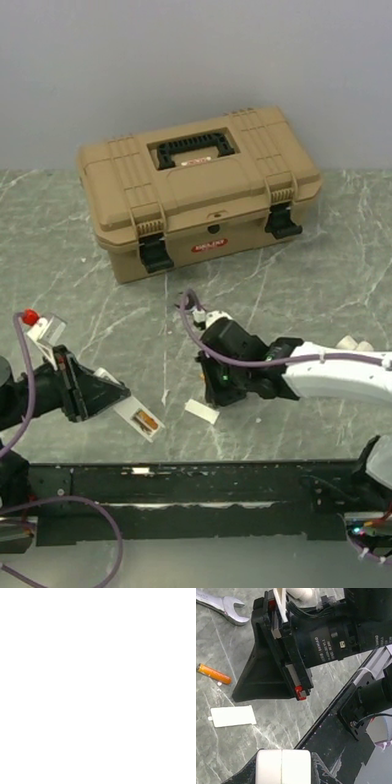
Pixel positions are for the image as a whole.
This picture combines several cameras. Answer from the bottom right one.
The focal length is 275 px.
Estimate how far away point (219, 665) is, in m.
0.353
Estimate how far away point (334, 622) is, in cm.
25.6
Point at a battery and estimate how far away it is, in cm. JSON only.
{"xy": [212, 673], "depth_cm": 33.4}
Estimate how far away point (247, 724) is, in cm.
35.6
